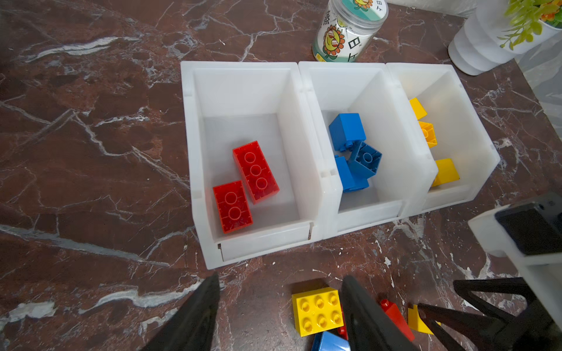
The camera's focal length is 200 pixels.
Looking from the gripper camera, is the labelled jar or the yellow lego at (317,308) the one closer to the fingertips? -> The yellow lego
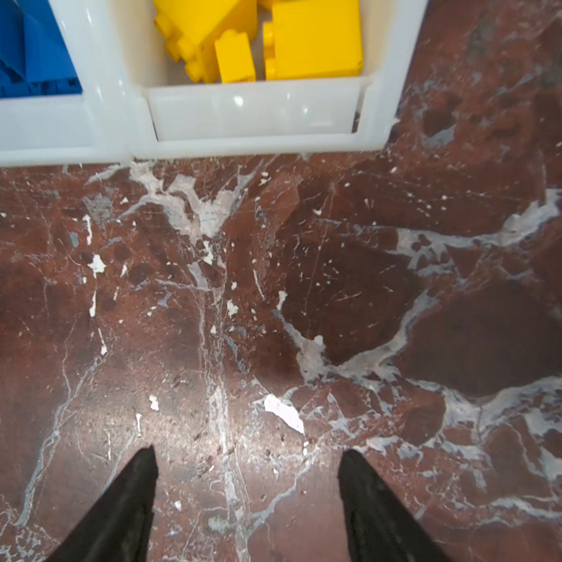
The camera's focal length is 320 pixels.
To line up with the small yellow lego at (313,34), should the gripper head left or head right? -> Right
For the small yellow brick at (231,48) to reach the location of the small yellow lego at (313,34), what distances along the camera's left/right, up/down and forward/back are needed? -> 0.037 m to the right, 0.004 m up, 0.003 m back
